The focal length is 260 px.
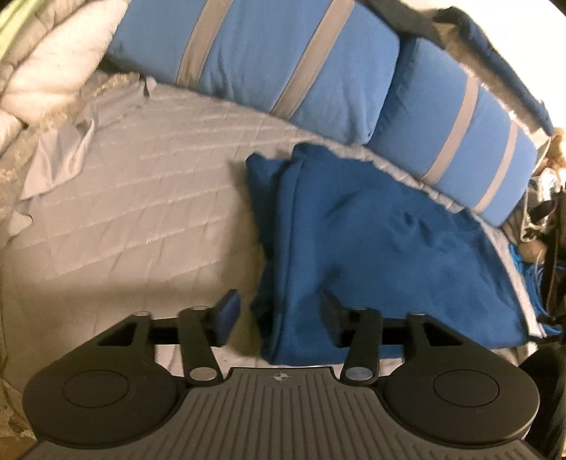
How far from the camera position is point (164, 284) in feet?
0.665

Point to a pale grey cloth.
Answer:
(59, 155)

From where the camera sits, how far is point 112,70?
365mm

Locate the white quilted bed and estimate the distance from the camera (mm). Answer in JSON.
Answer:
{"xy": [141, 184], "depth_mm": 263}

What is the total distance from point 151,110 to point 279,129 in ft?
0.789

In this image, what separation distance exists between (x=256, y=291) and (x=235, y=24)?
17.39 inches

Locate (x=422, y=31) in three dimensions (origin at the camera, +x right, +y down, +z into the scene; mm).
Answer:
(330, -480, 404)

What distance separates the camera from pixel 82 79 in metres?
0.265

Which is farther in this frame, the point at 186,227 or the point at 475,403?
the point at 186,227

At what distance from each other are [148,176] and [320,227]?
20.5 centimetres

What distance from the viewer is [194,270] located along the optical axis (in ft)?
0.730

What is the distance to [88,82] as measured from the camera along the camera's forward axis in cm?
32.2

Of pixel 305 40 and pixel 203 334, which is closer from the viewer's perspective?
pixel 203 334

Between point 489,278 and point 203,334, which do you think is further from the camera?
point 489,278

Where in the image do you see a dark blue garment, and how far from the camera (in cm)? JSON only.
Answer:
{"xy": [382, 255], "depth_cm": 28.6}

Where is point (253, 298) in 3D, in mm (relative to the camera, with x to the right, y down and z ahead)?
(-24, 53, 222)

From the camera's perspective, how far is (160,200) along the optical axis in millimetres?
260

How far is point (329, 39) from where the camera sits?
1.281ft

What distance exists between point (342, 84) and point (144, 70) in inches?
15.06

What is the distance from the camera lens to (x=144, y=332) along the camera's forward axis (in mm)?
77
